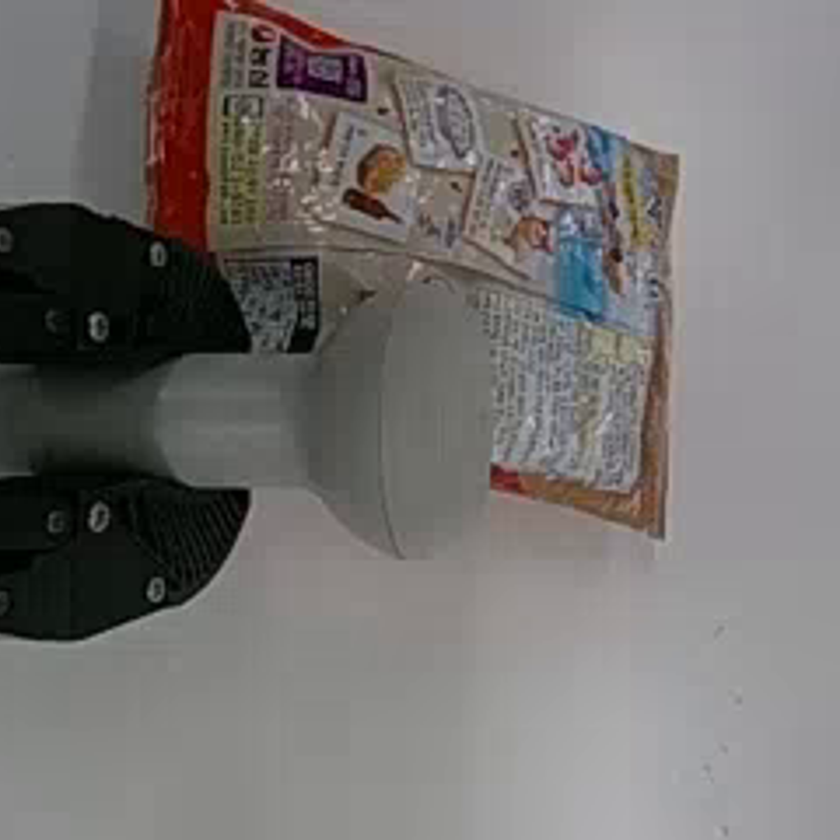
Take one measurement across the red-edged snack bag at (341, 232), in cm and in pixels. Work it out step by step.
Physical size ≈ 20.5 cm
Edges: (147, 161), (667, 351)
Size in pixels = √((667 − 147)² + (351 − 161)²) = 554 px
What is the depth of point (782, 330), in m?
0.403
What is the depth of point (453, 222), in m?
0.268
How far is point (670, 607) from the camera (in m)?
0.346
